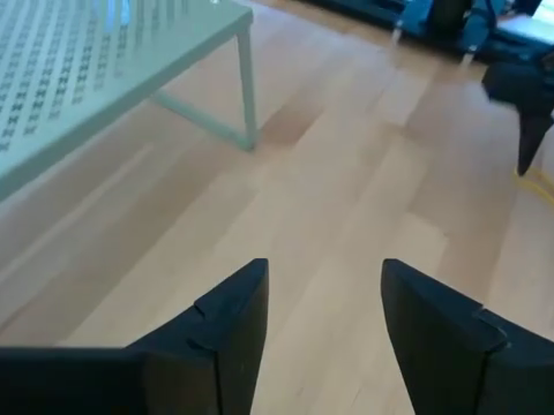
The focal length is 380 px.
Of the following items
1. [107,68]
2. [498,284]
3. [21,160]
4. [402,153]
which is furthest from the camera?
[402,153]

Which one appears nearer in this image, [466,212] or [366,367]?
[366,367]

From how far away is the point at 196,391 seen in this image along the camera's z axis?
49mm

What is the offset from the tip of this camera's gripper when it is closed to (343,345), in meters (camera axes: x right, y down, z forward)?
(0.040, 0.090, 0.187)

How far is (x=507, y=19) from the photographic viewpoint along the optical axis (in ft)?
1.862

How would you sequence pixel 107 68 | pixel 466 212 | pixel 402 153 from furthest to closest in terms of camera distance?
pixel 402 153
pixel 466 212
pixel 107 68

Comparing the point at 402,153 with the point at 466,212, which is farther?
the point at 402,153

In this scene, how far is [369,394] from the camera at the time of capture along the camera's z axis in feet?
0.903

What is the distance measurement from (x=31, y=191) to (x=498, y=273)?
456 mm

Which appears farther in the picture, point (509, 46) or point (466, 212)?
point (509, 46)

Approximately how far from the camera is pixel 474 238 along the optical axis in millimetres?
355

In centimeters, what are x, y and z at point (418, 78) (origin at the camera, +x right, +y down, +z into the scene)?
(19.2, -17.4, 49.9)

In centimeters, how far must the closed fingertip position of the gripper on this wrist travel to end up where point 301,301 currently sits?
21.6

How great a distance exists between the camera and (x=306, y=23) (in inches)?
22.44

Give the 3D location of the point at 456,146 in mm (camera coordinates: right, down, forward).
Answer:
(209, -70, 427)

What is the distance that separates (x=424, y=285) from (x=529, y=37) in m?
0.604

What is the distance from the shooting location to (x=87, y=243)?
0.346m

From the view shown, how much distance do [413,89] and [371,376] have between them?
14.43 inches

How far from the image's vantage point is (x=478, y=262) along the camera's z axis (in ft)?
1.116

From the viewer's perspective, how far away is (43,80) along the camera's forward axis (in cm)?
24.1

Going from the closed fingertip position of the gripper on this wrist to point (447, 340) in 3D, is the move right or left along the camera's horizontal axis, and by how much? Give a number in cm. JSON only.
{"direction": "right", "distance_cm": 1.8}

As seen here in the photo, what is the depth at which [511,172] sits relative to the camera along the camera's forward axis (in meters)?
0.406

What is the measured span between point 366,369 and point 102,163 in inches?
12.99

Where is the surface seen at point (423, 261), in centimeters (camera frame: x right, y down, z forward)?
(13.6, 5.0, 34.0)

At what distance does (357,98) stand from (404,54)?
0.421 feet

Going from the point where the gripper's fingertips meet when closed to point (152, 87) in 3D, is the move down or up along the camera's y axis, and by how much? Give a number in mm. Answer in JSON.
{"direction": "up", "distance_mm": 100}

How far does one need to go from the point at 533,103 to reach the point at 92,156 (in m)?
0.435
